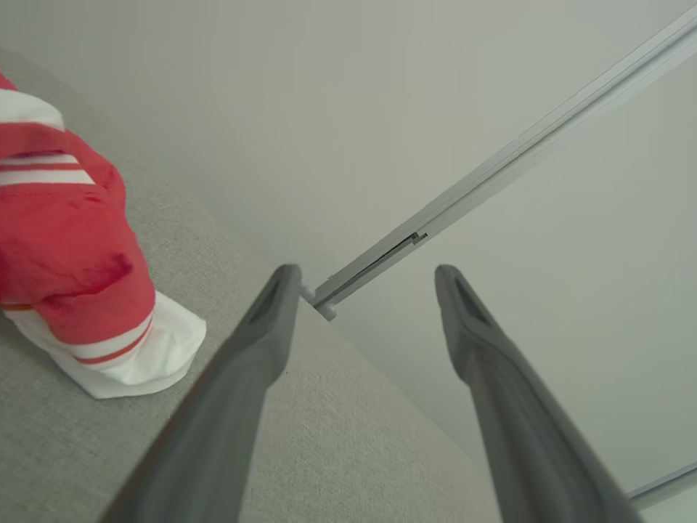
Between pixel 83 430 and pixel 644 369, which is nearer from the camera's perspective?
pixel 83 430

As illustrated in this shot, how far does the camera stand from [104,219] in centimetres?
18.1

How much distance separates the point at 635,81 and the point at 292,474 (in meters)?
0.790

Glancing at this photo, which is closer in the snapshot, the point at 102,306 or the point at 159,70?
the point at 102,306

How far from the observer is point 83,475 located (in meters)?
0.182

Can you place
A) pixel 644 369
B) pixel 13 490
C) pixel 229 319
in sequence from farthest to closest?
pixel 644 369 > pixel 229 319 > pixel 13 490

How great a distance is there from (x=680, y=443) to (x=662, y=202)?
0.762m

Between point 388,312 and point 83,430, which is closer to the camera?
point 83,430

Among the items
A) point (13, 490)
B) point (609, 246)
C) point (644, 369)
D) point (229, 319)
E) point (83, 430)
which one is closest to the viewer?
point (13, 490)

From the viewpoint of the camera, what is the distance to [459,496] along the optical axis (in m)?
0.455

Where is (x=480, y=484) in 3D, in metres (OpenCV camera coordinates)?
(0.204, 0.347, 0.539)

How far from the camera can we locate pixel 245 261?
1.386ft

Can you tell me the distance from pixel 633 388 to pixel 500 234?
580 millimetres

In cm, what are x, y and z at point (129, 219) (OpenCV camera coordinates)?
(-18.3, -3.5, 31.1)

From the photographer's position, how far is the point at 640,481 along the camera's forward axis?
3.249 ft

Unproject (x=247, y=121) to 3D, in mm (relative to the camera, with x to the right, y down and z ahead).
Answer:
(-180, -251, 650)

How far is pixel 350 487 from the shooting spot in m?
0.310

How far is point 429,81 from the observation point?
1.957 ft

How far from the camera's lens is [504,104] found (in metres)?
0.600

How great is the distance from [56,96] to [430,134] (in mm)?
520

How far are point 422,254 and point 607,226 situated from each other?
38.2 cm

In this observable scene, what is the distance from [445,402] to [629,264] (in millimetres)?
541

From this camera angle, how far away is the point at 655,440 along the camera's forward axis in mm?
918
